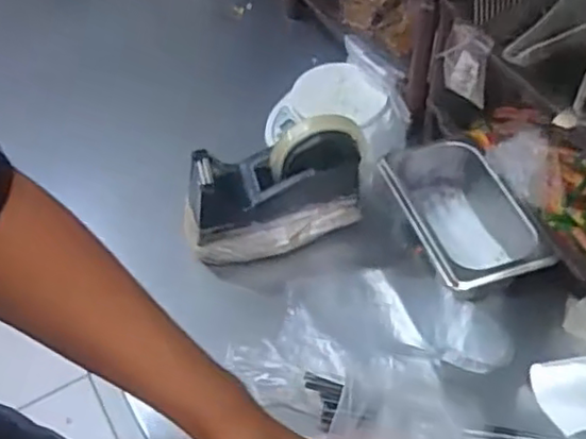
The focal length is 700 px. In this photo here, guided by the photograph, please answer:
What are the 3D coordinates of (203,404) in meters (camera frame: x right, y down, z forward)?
(-0.058, 0.119, 0.449)

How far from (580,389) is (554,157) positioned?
233mm

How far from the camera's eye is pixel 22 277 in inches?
17.02

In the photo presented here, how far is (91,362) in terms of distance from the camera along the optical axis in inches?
17.58

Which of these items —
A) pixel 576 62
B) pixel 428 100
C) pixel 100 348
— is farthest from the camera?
pixel 428 100

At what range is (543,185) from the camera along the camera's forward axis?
0.705 m

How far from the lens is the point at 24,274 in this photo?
432 millimetres

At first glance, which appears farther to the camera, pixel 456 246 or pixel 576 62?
pixel 456 246

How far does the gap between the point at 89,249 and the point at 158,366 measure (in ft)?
0.285

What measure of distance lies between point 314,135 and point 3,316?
0.311 metres

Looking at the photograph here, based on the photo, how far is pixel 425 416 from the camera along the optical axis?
0.580m

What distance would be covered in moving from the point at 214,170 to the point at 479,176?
266mm

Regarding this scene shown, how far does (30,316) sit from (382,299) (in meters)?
0.338

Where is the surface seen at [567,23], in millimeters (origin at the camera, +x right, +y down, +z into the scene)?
(215, -153, 561)

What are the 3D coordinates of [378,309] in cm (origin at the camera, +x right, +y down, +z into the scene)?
(8.0, 8.5, 65.8)

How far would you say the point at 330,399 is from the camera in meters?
0.580

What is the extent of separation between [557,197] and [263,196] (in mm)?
299

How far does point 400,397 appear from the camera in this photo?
597 millimetres

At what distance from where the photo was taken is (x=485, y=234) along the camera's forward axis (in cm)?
69.2

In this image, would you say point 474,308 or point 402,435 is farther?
point 474,308

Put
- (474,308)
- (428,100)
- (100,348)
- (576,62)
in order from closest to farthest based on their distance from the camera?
(100,348), (576,62), (474,308), (428,100)

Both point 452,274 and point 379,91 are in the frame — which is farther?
point 379,91

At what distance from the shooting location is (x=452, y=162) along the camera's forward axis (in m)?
0.720
